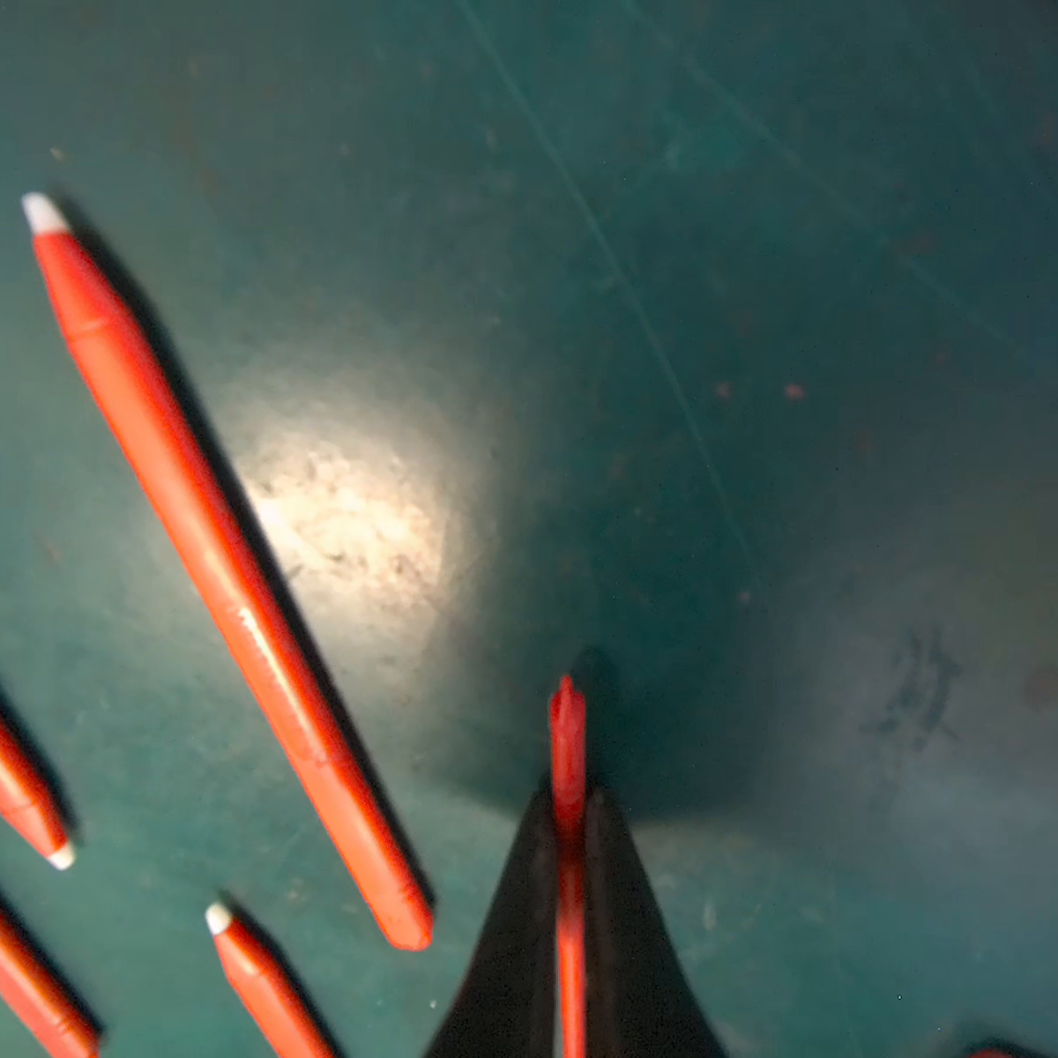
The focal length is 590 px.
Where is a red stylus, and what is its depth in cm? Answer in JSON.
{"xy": [118, 365], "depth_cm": 7.0}
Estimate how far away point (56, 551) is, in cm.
8.4
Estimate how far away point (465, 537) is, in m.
0.08
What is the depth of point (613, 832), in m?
0.08
